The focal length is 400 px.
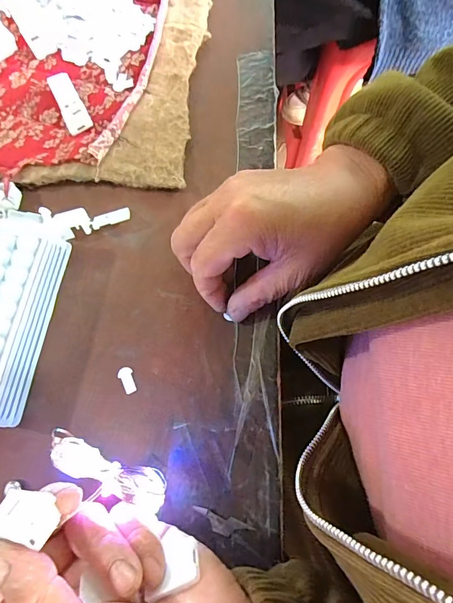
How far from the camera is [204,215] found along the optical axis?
0.766 ft

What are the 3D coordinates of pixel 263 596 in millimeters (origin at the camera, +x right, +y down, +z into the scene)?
(16, 129, 173)

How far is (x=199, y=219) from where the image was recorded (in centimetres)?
23.6

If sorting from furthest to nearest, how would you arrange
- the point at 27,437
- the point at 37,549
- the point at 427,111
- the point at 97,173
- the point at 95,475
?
the point at 97,173
the point at 27,437
the point at 427,111
the point at 95,475
the point at 37,549

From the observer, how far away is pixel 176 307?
0.275 meters

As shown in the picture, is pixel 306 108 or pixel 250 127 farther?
pixel 306 108

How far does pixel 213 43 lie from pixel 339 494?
367mm

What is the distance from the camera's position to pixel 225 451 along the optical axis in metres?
0.244

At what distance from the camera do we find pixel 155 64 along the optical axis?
0.334 m

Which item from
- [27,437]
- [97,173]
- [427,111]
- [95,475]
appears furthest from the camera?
[97,173]

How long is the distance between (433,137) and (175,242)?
156mm

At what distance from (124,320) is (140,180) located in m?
0.108

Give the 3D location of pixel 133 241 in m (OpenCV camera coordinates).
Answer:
(-0.069, -0.044, 0.295)

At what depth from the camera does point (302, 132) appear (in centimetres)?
101.2

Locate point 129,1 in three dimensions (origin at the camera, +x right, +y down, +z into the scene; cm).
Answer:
(-8.7, -26.9, 35.5)

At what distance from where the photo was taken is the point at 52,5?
1.150 ft

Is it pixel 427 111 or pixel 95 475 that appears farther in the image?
pixel 427 111

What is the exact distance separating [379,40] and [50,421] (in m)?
0.733

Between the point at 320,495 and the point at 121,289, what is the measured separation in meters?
0.183

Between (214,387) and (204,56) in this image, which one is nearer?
(214,387)

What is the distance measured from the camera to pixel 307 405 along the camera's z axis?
0.953 feet

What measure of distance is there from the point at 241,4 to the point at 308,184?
26.0 centimetres

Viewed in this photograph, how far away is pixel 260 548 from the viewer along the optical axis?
22.6 centimetres
